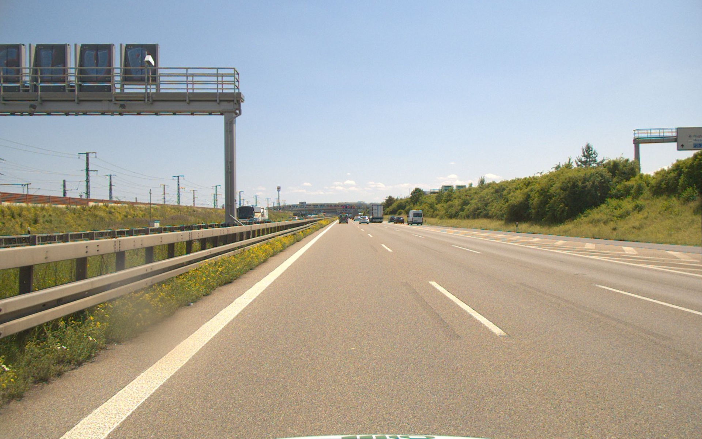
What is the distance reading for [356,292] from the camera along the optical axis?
37.9 ft

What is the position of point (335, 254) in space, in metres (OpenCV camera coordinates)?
(-0.81, 1.39, 22.76)

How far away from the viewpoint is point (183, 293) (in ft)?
31.9

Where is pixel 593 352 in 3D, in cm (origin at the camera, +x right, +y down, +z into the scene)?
(263, 144, 657)

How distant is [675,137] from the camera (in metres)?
69.9

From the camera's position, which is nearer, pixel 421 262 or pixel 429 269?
pixel 429 269

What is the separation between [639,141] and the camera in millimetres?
70569

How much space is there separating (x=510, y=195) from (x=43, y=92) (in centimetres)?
6195

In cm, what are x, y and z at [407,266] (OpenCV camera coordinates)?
(145, 140, 1702)

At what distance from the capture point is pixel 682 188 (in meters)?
49.1

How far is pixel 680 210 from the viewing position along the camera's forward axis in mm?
44934

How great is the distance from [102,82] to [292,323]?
21.0m

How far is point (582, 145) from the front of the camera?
72.4m

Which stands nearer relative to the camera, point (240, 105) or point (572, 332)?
point (572, 332)

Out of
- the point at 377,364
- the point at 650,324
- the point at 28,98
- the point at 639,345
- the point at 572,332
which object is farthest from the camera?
the point at 28,98

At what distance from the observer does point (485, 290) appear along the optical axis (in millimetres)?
11970

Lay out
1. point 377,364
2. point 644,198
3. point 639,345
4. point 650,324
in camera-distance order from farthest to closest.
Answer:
point 644,198, point 650,324, point 639,345, point 377,364

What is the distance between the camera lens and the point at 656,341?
23.5 feet

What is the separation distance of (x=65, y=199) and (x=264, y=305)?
74.7 metres

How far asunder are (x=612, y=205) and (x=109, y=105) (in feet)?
150

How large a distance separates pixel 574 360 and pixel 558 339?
1.08 meters

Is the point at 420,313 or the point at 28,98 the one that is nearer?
the point at 420,313

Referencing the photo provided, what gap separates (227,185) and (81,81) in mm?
7820
